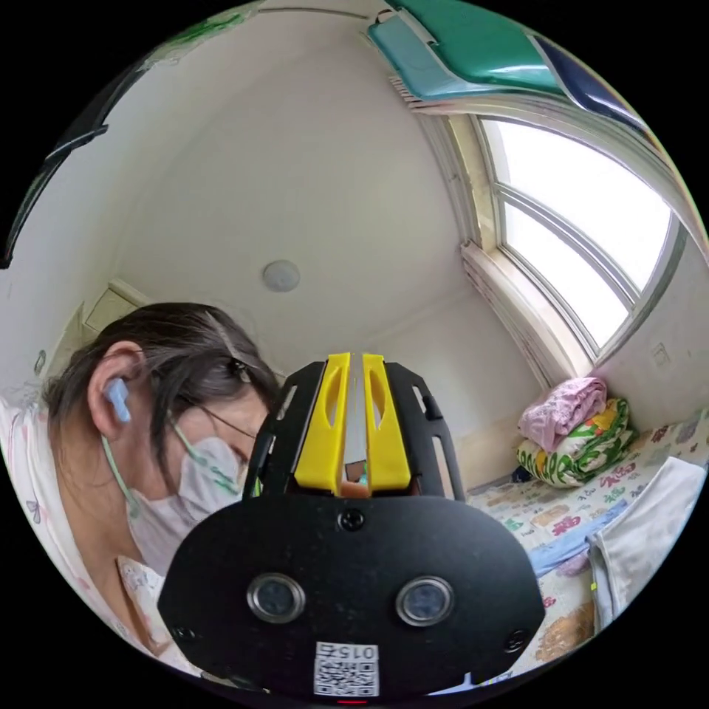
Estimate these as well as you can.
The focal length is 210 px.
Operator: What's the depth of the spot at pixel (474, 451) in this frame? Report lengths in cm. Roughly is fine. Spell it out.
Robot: three hundred forty-six centimetres
